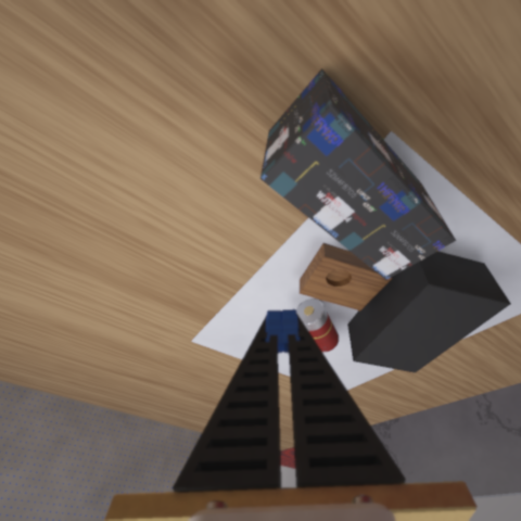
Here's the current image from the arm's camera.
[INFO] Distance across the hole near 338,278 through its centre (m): 0.024m
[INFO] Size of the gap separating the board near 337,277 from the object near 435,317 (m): 0.007m
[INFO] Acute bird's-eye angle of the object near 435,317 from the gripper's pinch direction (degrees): 73°
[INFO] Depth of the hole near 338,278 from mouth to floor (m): 0.007m
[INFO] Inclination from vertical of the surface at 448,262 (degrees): 0°
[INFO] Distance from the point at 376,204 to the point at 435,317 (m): 0.152m
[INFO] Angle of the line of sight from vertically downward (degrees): 45°
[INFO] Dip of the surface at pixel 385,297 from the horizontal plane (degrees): 90°
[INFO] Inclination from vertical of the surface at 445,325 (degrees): 90°
